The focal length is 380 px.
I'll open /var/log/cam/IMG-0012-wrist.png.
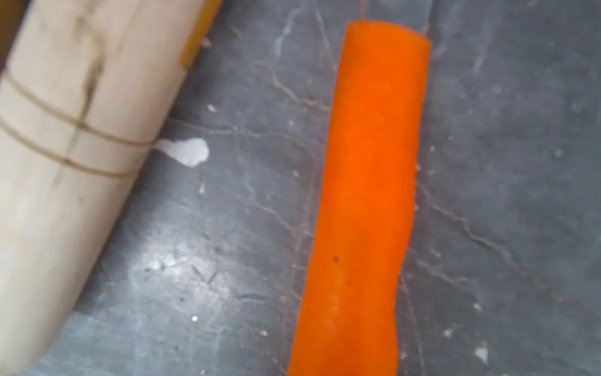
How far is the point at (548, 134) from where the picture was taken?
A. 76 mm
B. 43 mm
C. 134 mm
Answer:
A
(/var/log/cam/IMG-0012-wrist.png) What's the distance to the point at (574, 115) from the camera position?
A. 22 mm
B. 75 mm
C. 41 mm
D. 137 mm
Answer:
B
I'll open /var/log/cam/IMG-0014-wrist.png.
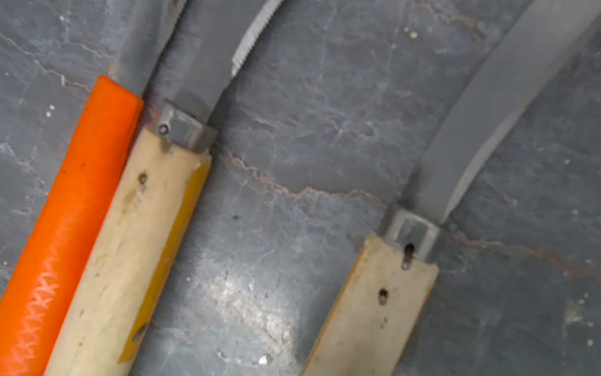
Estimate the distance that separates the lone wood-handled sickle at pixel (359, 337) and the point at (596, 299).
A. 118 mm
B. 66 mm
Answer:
B
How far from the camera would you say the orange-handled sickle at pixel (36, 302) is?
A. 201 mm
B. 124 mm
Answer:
B
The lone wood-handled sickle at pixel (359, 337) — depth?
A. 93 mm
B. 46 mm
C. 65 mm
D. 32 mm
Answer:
A
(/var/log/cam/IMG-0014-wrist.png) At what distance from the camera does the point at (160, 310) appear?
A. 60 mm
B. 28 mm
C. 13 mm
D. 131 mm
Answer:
D
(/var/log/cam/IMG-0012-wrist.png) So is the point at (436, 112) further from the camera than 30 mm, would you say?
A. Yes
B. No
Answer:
A
